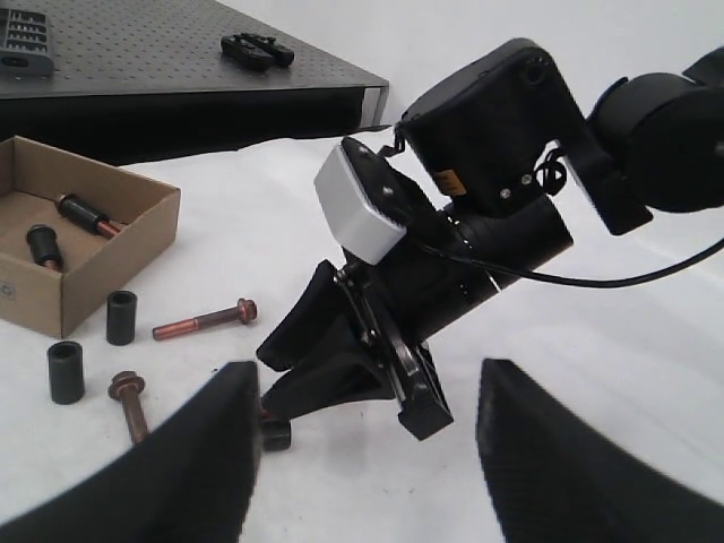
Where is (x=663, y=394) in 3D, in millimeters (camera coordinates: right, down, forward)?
(251, 122, 470)

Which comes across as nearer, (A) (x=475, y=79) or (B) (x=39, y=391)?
(A) (x=475, y=79)

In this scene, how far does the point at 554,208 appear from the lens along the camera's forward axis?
0.977 ft

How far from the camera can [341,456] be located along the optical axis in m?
0.34

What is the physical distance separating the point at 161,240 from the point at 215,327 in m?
0.10

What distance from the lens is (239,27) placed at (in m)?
1.02

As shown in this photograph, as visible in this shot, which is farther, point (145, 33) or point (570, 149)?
point (145, 33)

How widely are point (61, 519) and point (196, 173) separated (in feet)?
1.86

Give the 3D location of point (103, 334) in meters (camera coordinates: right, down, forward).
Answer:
(-0.171, 0.057, 0.372)

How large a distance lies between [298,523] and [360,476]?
0.05 meters

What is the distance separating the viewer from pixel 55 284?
1.106ft

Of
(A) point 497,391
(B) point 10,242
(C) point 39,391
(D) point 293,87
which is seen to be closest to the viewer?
(A) point 497,391

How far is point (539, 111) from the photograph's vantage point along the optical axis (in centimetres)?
27.8

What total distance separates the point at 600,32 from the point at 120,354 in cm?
69.1

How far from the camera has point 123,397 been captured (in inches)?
12.81

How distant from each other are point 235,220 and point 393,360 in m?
0.31

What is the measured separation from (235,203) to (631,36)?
53.8 cm

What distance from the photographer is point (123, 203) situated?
18.64 inches

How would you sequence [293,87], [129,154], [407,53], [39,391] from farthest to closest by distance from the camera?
[407,53] → [293,87] → [129,154] → [39,391]

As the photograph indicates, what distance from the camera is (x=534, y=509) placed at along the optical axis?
88 millimetres

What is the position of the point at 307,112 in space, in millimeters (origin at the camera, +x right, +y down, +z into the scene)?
(-82, -201, 830)

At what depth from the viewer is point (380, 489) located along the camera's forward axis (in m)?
0.32

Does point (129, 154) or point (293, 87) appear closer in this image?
point (129, 154)
